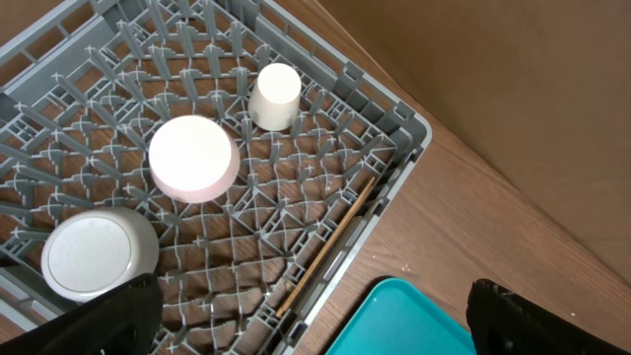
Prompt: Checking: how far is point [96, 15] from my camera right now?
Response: around 450 millimeters

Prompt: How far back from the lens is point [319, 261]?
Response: around 475 millimeters

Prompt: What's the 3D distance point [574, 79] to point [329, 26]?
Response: around 396 millimeters

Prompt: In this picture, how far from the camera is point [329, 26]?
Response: around 600 millimeters

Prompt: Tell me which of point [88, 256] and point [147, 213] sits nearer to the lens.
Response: point [88, 256]

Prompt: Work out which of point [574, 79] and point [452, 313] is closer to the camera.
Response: point [574, 79]

